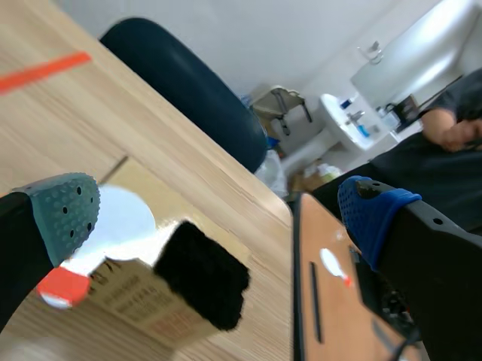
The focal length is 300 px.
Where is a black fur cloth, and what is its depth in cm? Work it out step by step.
Position in the image: (201, 272)
Endpoints: (167, 244), (242, 306)
Span in the image = sqrt((242 - 167)^2 + (306 - 244)^2) = 97 px
True span ≈ 9.3 cm
Depth = focal length * true span / span in the image = 300 * 9.3 / 97 = 28.8 cm
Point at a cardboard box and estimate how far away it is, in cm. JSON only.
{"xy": [126, 289], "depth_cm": 26.8}
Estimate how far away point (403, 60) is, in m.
2.421
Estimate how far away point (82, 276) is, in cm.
20.3
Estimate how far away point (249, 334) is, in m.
0.410
